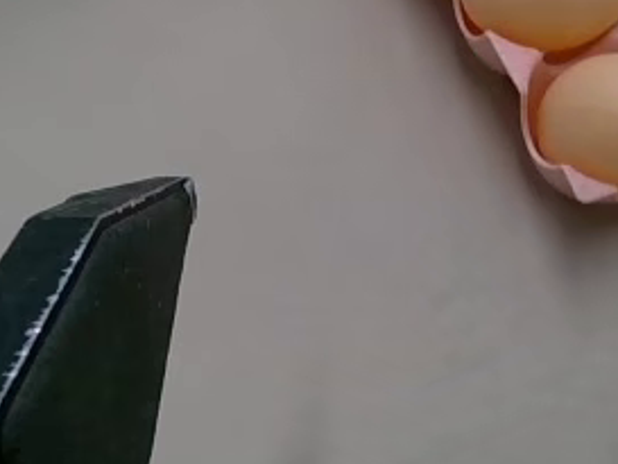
Input: How far from the camera would you say the surface at x=494, y=32 is, in inches? Leave out the unit.
Output: 9.7
Input: Tell me how far into the scene the surface at x=453, y=345 sits, measured from the camera. Give it in inches. Leave out the unit.
Output: 8.8
Input: How distant is the surface at x=528, y=48 from the surface at x=601, y=98, in inches? Leave out the unit.
Output: 1.1
Input: Depth of the surface at x=601, y=98 from the viewer, in inches? Leave out the unit.
Output: 8.9
